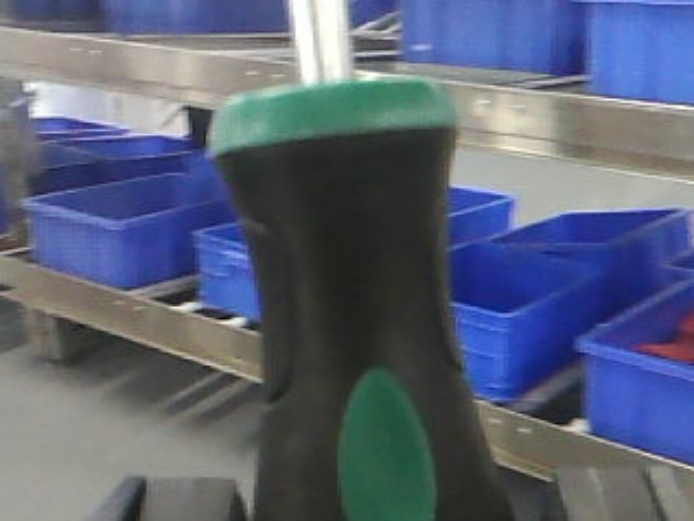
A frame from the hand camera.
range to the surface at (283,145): 10.6 cm
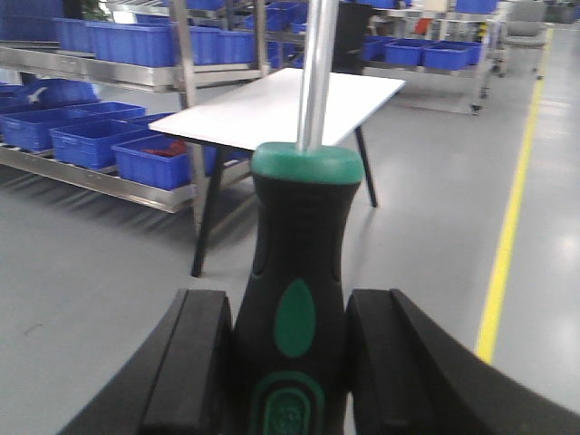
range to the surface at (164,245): 214.9 cm
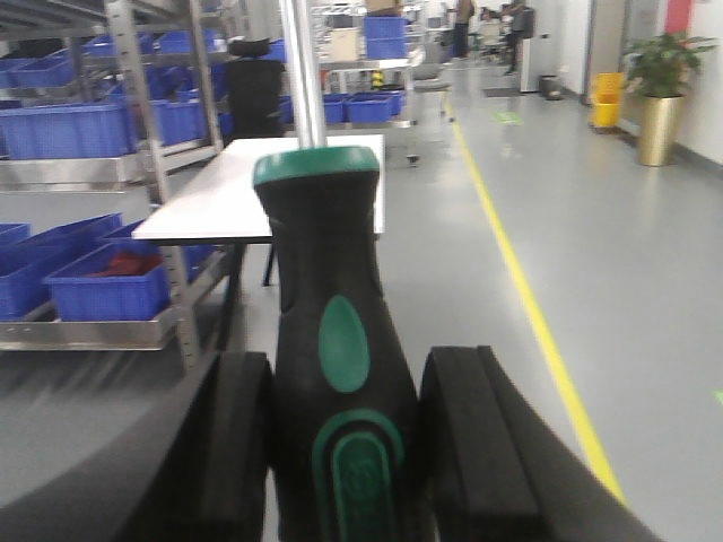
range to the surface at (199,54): 201.3 cm
